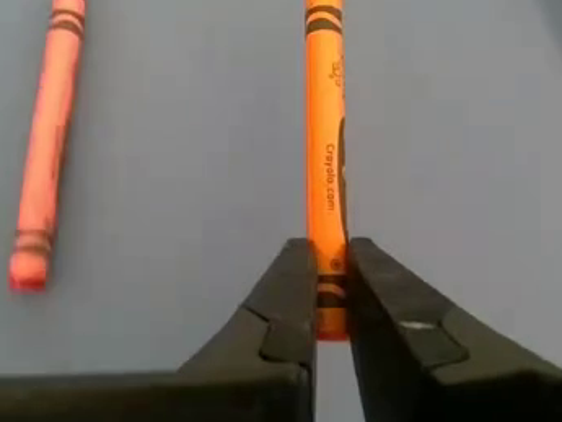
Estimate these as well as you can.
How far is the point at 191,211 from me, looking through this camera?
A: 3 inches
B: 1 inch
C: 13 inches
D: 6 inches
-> D: 6 inches
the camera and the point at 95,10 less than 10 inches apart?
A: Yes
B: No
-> A: Yes
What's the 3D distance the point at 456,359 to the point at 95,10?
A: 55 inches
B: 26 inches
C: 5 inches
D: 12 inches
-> C: 5 inches
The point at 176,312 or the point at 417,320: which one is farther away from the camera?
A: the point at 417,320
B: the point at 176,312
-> B: the point at 176,312
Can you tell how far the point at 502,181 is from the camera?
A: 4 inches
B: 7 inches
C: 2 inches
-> B: 7 inches
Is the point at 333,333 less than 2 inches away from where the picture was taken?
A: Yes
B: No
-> B: No
